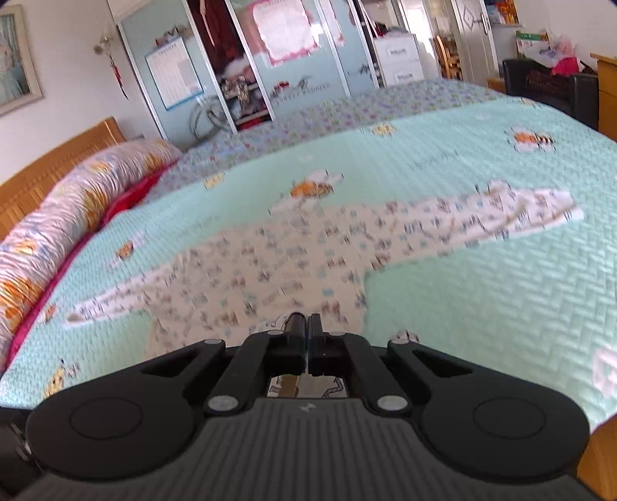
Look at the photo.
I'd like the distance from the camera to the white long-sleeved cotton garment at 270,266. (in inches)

About 17.6 inches.

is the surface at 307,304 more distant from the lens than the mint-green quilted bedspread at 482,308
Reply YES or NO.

YES

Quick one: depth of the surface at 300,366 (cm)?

Approximately 9.0 centimetres.

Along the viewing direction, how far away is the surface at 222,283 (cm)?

Close to 45.2 centimetres.

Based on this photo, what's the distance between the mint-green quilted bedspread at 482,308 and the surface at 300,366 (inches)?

10.2 inches or so.

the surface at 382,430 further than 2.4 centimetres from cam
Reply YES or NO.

YES

